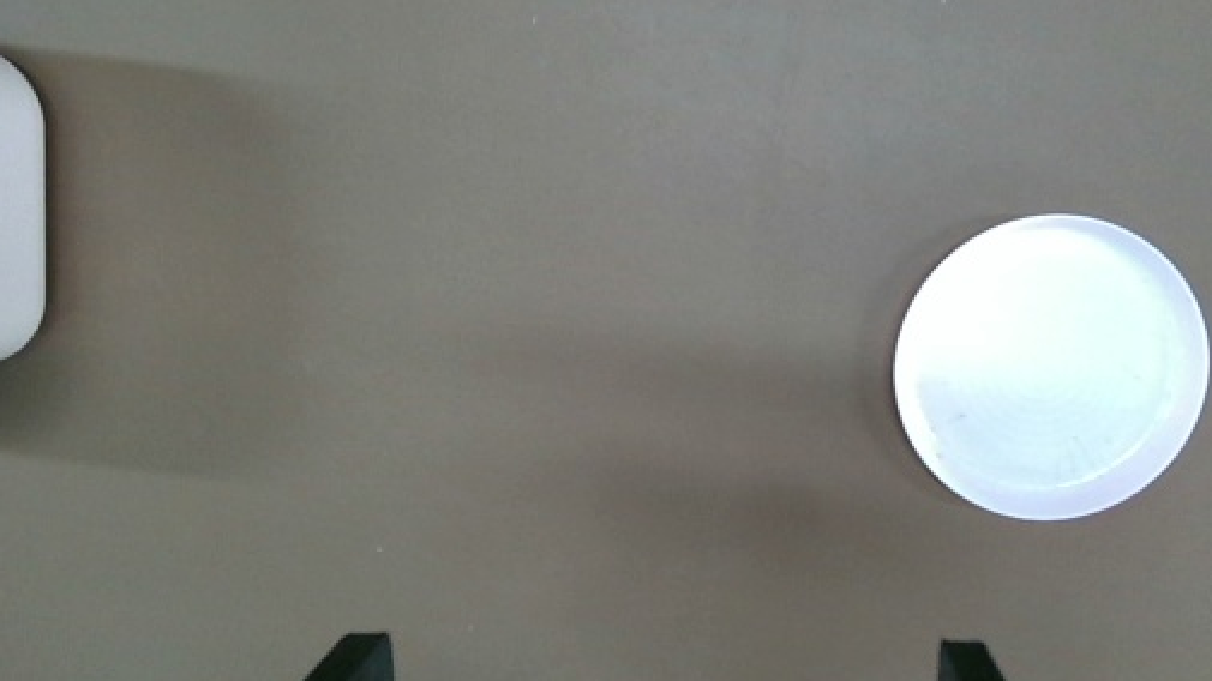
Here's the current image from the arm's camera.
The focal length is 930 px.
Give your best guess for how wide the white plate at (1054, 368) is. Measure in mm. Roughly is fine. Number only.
187
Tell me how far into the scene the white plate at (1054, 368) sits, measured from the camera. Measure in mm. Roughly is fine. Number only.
564
